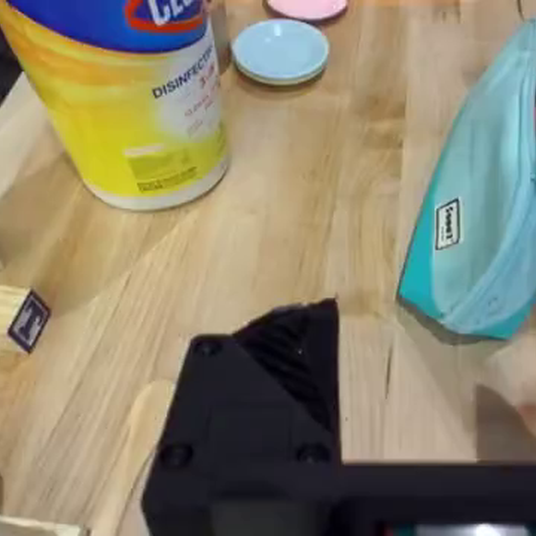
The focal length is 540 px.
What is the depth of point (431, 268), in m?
0.324
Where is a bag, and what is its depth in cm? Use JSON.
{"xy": [509, 179], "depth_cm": 28.8}
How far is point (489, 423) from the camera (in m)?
0.310
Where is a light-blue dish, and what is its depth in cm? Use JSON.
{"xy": [280, 46], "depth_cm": 45.8}
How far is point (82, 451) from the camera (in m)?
0.290
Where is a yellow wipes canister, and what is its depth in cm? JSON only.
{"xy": [115, 54], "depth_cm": 26.9}
